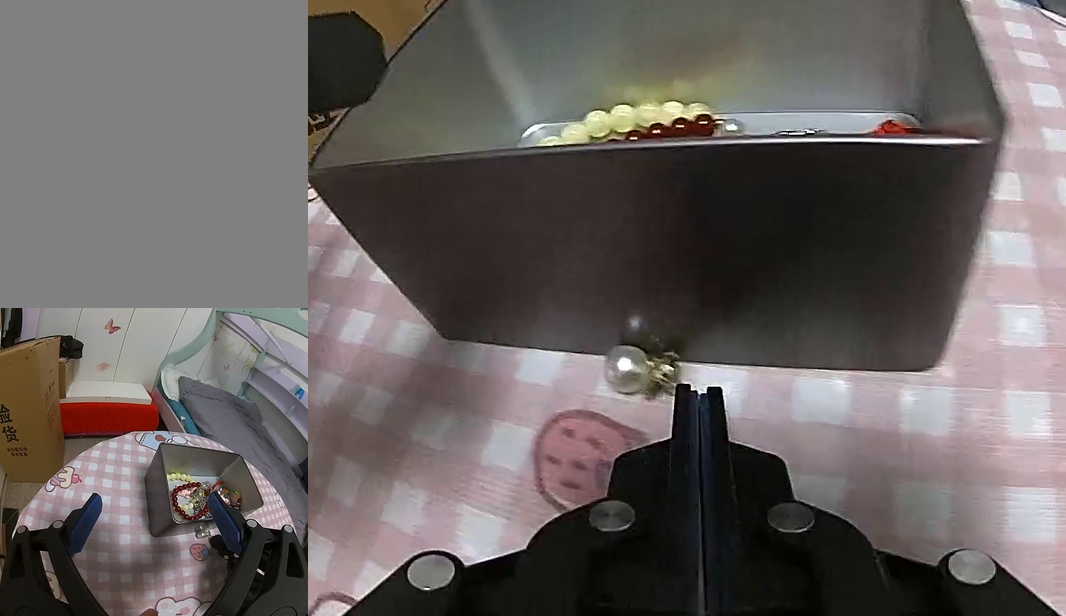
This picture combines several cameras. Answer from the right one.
- Need the farther of the pearl earring at x=639, y=366 and the metal tin at x=658, y=249 from the camera. Reply in plain English.
- The farther one is the pearl earring.
- At what distance from the camera does the surface at x=644, y=610 appear? Use centimeters. Reply in plain English.
- Approximately 6.9 centimetres.
- How far is the surface at x=1056, y=458 from where the picture was taken? Use centimeters. Reply in plain English.
- Depth: 10.6 centimetres.
- the camera and the surface at x=896, y=79 less than 7 centimetres apart? Reply YES or NO.
- NO
- Judging from the image, how far is the surface at x=395, y=505 from the surface at x=1028, y=126? Use centimeters. Reply in plain English.
- The distance is about 22.1 centimetres.
